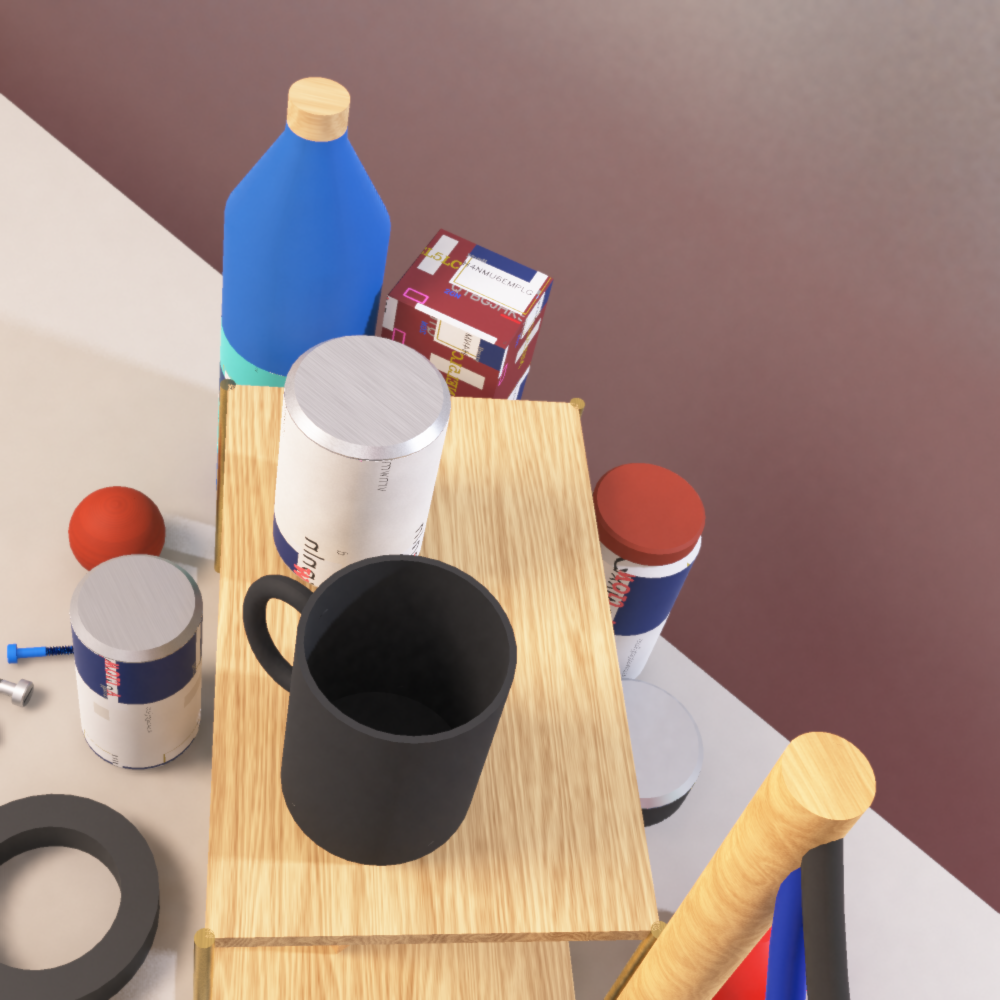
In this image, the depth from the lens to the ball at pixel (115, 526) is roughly 839 millimeters.
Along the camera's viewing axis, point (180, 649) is 724 millimeters out.
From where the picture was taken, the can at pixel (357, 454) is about 613 millimeters away.
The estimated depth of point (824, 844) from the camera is 426 millimeters.
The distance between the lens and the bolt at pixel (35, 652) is 830 millimeters.
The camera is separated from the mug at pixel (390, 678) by 653 millimeters.
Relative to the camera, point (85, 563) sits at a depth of 849 millimeters.
